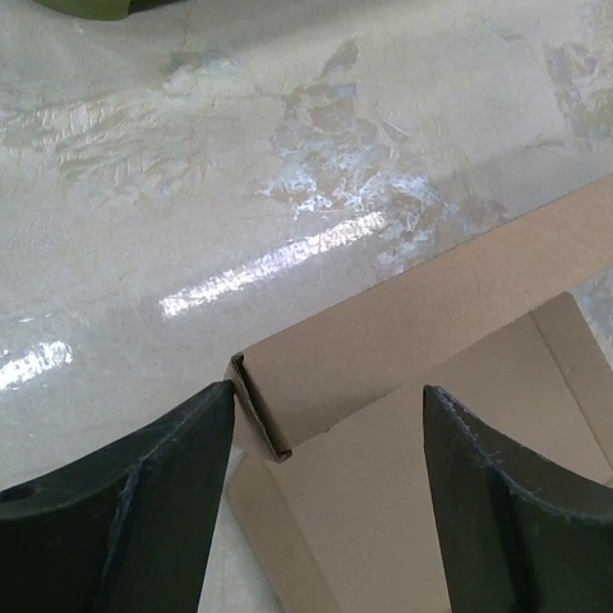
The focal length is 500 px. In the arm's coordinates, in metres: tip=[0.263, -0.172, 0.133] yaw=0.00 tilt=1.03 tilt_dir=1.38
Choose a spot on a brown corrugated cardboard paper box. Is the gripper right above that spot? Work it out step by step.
Brown corrugated cardboard paper box: at (480, 322)
Going straight down, the gripper lands at: (326, 392)
Offset right in the picture ≈ 0.045 m
Offset up in the picture ≈ 0.022 m
Picture right, in the arm's axes = (cos(yaw), sin(yaw)) = (cos(0.00), sin(0.00)) = (1.000, 0.000)
Picture up, in the arm's axes = (-sin(yaw), cos(yaw)) = (0.000, 1.000)
Move = offset right * picture right + offset up * picture up = 0.045 * (1.000, 0.000) + 0.022 * (0.000, 1.000) = (0.045, 0.022) m
Goal = tip + move = (0.263, -0.172) + (0.045, 0.022) = (0.308, -0.150) m
Distance to move = sqrt(0.045^2 + 0.022^2) = 0.050 m
Lined up (within 0.02 m)? 0.050 >= 0.02, so no
